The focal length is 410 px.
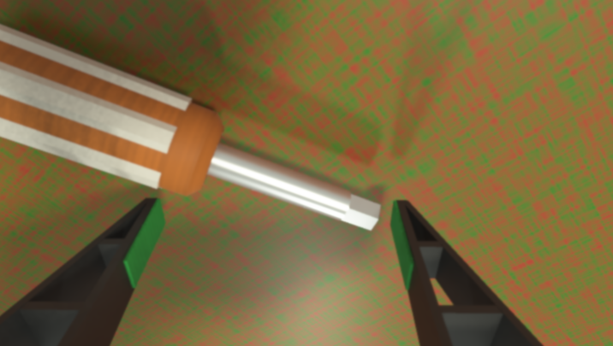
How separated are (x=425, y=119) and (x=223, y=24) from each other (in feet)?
0.197

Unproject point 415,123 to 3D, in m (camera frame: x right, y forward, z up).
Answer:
(0.031, 0.117, 0.014)

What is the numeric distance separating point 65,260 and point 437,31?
0.480 feet

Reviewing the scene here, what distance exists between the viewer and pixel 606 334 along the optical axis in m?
0.167

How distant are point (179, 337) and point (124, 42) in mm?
125

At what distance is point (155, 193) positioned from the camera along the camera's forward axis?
0.435 ft

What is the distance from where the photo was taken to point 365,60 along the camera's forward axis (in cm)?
10.7

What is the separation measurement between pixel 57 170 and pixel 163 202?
1.30 inches

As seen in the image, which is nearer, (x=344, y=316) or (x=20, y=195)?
(x=20, y=195)

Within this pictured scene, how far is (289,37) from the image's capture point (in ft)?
0.342

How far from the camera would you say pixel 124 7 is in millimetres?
101

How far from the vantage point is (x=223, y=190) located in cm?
13.1

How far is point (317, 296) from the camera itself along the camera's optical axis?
0.519ft

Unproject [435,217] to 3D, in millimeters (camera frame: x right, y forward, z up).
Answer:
(43, 135, -15)

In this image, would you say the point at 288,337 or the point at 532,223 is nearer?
the point at 532,223

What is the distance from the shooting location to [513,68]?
0.352 feet

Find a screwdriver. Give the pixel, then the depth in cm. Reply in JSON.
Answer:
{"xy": [113, 120], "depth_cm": 9.2}

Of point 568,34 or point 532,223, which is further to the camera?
point 532,223
